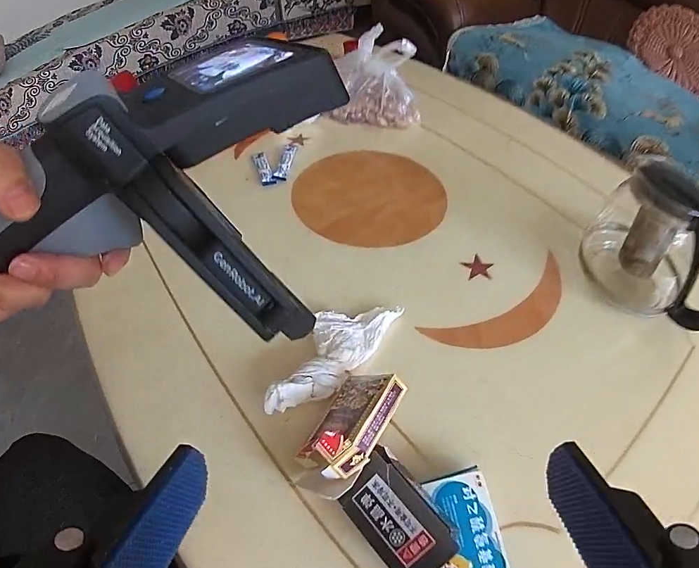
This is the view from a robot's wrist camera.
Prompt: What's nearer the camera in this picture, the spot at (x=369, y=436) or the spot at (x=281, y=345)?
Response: The spot at (x=369, y=436), I think.

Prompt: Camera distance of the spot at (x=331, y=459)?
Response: About 0.282m.

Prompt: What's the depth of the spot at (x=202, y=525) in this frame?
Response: Close to 0.300m.

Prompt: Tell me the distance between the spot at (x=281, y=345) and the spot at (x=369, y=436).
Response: They're about 0.146m apart.

